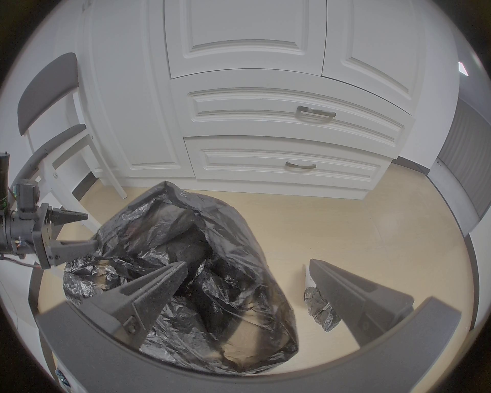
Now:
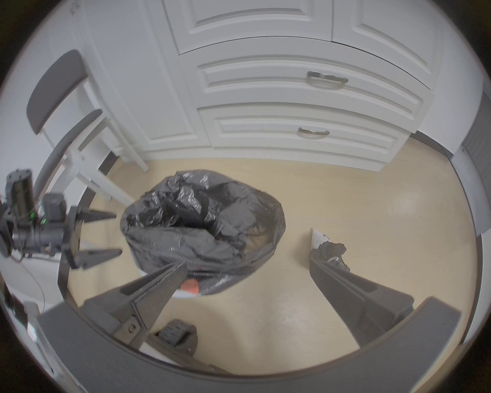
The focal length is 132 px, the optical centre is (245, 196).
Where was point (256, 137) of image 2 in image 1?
[242, 171]
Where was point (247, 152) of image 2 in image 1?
[232, 185]
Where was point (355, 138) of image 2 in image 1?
[340, 169]
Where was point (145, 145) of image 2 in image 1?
[125, 170]
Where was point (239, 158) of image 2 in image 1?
[224, 192]
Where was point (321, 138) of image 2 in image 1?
[307, 172]
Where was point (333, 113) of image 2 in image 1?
[319, 147]
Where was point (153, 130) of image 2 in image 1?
[136, 156]
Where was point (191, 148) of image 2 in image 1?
[174, 178]
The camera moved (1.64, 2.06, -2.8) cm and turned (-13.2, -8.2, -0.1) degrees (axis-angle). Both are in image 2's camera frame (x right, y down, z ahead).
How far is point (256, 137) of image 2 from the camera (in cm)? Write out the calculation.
Same point in image 1: (242, 171)
Lens distortion: small
Without the rotation = (242, 171) rotated by (13.2, 8.2, 0.1) degrees = (262, 137)
Shift in x = 262 - 256 = 6 px, too small to triangulate
Depth ≈ 47.1 cm
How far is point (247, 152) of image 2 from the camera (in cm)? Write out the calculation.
Same point in image 1: (232, 185)
Lens distortion: small
Without the rotation = (232, 185) rotated by (13.2, 8.2, 0.1) degrees = (251, 153)
Shift in x = 251 - 247 = 4 px, too small to triangulate
Depth ≈ 55.8 cm
